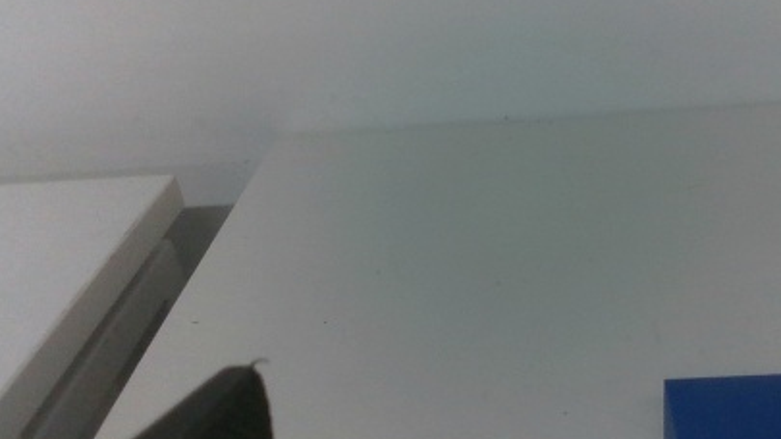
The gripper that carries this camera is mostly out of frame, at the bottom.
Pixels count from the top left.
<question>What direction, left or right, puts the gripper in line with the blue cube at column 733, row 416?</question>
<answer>It's right for the blue cube at column 733, row 416.</answer>
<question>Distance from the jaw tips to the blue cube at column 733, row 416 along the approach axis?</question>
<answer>The blue cube at column 733, row 416 is 14.3 centimetres ahead.</answer>
